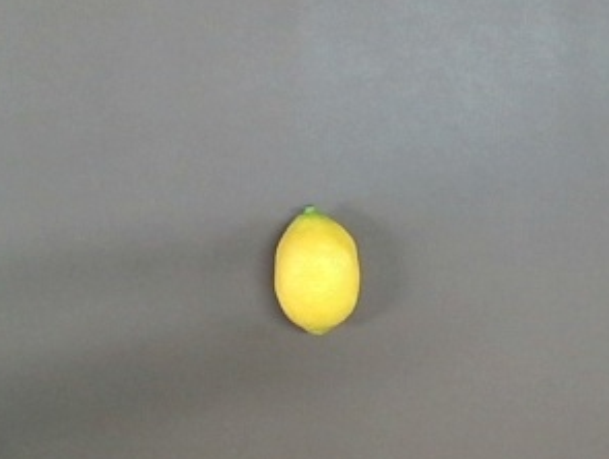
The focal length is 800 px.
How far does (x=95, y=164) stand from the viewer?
0.615 meters

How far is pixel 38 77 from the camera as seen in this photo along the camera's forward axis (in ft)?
1.995

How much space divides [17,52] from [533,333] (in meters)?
0.445

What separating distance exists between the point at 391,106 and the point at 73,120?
238 mm

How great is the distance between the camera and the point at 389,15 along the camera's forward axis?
23.17 inches

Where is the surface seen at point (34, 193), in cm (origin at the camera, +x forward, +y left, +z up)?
(62.0, 20.2, 2.8)

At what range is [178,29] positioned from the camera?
598 mm

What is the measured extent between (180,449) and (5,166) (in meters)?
0.255

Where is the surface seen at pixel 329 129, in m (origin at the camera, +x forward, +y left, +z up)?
(0.603, -0.020, 0.076)

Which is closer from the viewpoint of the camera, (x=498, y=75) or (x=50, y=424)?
(x=498, y=75)

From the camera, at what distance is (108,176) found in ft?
2.020

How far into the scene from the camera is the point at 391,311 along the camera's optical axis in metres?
0.619

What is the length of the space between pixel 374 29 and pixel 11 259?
32.5 cm

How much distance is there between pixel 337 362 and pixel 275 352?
4.9cm

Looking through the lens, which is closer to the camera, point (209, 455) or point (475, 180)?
point (475, 180)

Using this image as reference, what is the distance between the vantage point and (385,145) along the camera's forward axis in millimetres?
602

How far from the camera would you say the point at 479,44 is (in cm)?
58.8

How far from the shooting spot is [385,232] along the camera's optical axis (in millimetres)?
611

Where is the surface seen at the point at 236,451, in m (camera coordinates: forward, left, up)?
(0.639, 0.052, -0.173)

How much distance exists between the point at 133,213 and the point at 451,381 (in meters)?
0.277
